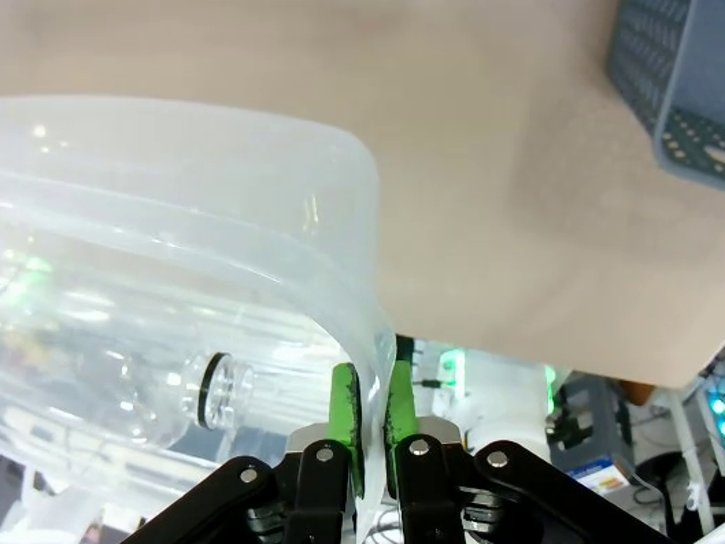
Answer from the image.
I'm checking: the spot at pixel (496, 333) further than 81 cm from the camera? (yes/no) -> no
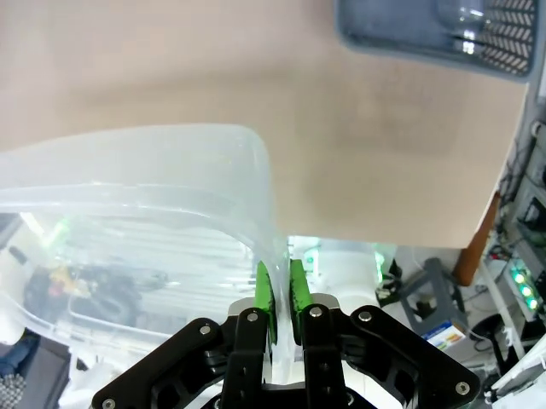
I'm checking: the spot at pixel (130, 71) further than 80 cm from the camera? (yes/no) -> no
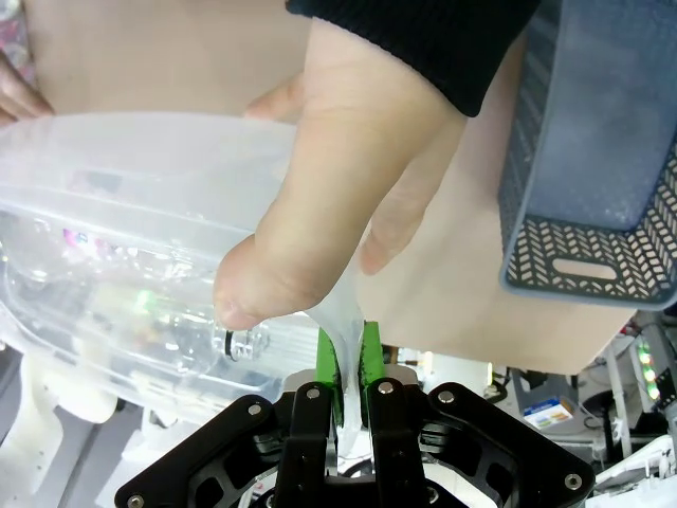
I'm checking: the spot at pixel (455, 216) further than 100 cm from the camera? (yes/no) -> no
